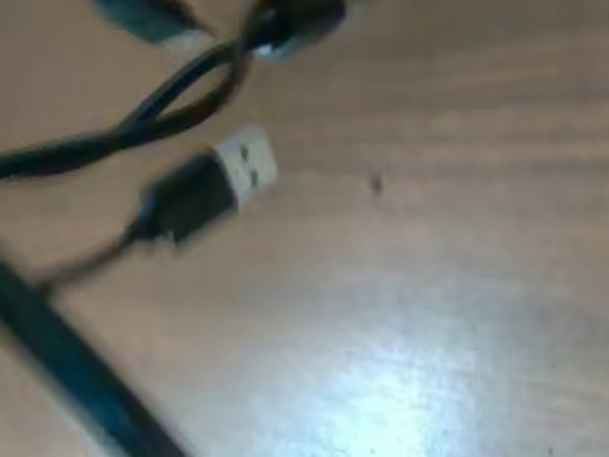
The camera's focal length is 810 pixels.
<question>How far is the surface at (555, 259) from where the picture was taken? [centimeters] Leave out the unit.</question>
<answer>23.1</answer>
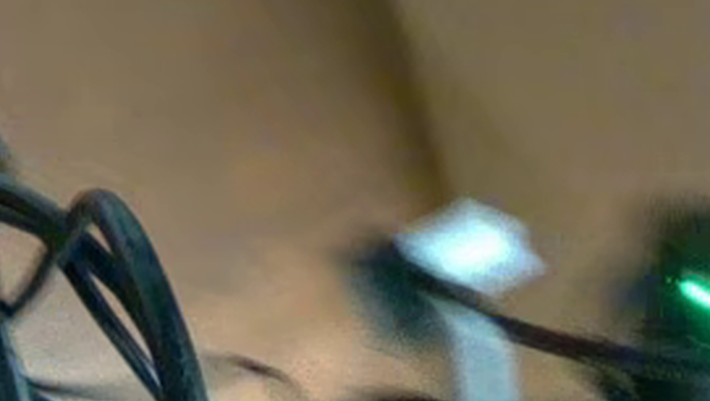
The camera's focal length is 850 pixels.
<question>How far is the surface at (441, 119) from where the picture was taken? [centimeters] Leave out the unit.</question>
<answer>93.0</answer>
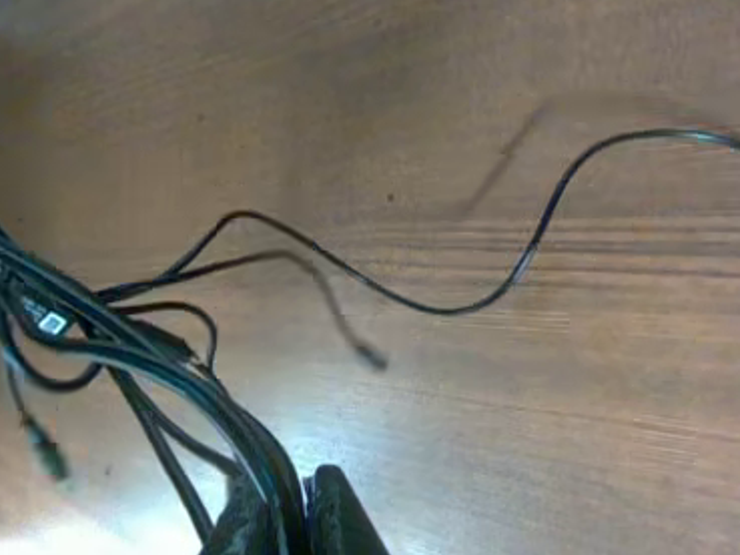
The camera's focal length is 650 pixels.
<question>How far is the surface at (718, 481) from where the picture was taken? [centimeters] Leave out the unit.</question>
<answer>31.8</answer>
